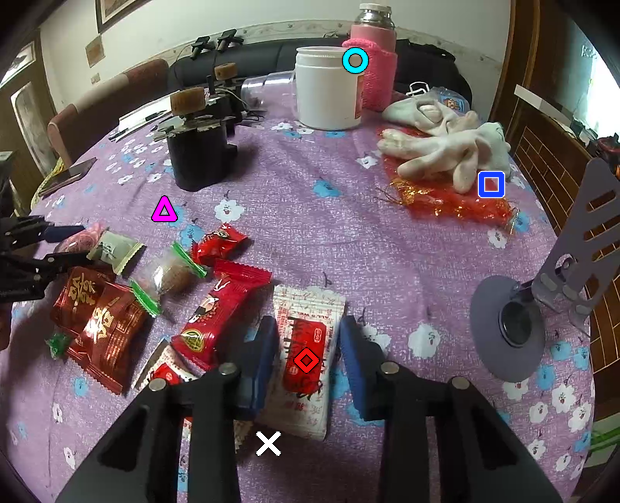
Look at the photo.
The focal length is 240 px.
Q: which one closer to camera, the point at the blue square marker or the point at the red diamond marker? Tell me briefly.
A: The point at the red diamond marker.
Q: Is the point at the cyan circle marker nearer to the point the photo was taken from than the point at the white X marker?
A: No.
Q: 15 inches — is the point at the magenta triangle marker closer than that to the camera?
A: Yes.
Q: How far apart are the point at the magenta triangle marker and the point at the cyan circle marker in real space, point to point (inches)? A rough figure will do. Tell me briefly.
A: Best guess: 10 inches.
